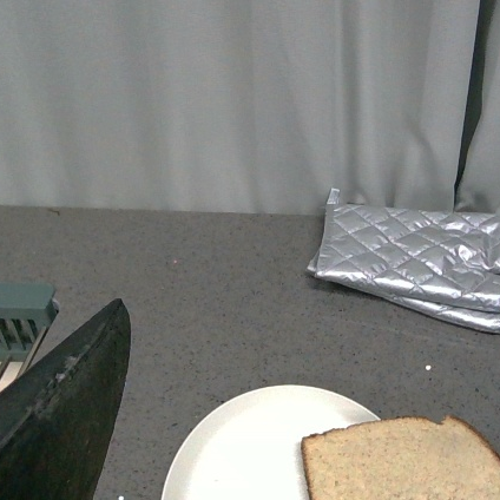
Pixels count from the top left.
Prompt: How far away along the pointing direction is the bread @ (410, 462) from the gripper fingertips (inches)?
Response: 5 in more.

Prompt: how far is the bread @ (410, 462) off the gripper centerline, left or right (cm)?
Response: 9 cm right, roughly.

